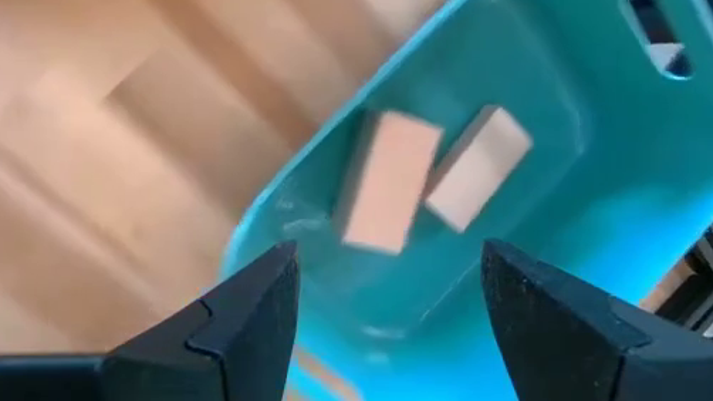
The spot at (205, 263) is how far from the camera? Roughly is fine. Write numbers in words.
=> twenty-two centimetres
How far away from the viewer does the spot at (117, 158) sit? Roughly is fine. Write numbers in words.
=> twenty centimetres
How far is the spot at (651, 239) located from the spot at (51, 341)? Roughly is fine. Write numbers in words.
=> twenty-eight centimetres
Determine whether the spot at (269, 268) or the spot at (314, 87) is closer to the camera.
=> the spot at (269, 268)
